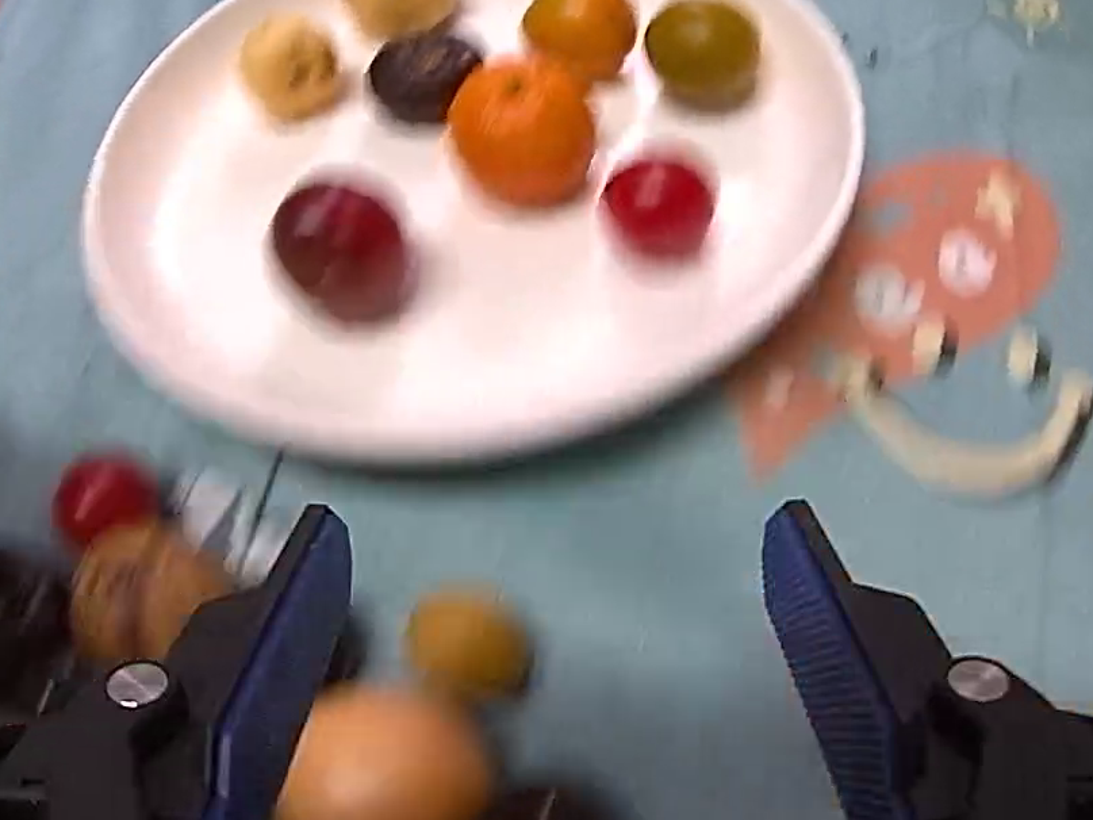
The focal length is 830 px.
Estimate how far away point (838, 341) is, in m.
0.227
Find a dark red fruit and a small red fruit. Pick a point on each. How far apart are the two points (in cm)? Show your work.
Dark red fruit: pixel (344, 251), depth ≈ 21.5 cm
Small red fruit: pixel (659, 206), depth ≈ 22.6 cm
Offset in the image plane ≈ 8.5 cm
Depth offset = 22.6 − 21.5 = 1.1 cm
Total distance = √(offset in the image plane² + depth offset²) = √(8.5² + 1.1²) = 8.6 cm
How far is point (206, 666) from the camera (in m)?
0.079
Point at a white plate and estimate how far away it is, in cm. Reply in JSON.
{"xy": [246, 359], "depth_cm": 23.2}
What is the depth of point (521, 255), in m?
0.250
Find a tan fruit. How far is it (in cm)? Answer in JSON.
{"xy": [384, 781], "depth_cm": 14.3}
